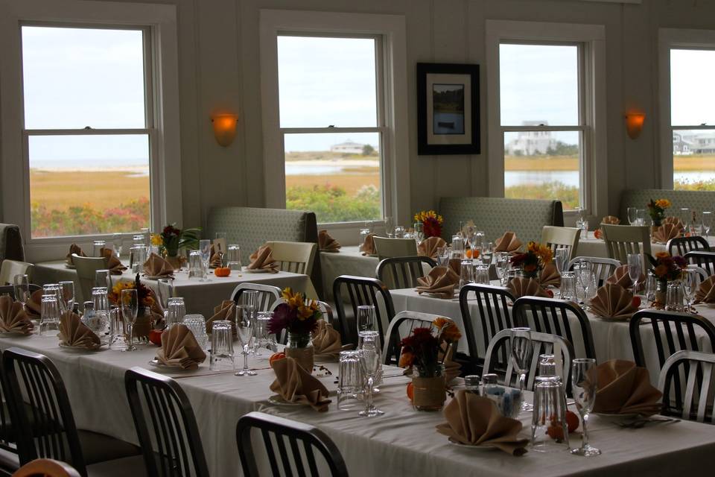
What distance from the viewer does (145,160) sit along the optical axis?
8.49 metres

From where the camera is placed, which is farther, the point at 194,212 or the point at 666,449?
the point at 194,212

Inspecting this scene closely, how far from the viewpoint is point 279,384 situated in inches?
115

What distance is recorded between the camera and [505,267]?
17.7 ft

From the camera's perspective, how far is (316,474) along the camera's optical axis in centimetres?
218

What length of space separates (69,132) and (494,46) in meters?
4.33

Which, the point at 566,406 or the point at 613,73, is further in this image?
the point at 613,73

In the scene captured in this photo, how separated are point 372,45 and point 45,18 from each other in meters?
3.09

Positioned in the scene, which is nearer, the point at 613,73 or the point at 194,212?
the point at 194,212

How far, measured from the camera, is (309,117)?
9141mm

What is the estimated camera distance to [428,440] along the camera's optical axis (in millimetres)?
2438

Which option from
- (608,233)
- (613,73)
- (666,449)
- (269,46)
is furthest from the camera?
(613,73)

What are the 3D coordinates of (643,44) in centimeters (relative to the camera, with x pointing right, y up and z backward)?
(318, 216, -1084)

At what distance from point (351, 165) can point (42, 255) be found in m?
3.03

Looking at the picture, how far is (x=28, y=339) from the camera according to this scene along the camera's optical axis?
13.5ft

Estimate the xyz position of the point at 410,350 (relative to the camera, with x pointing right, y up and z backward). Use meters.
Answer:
(0.15, -0.32, -2.82)

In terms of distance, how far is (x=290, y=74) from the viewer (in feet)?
29.5

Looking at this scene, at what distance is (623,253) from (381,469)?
17.4ft

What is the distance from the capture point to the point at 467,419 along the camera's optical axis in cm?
239

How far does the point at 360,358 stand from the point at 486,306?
5.99ft

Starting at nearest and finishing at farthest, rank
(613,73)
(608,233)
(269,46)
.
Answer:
(608,233) < (269,46) < (613,73)

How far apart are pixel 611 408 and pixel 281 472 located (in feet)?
3.11

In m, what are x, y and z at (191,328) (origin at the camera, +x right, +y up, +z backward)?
(-0.62, -0.33, -3.63)
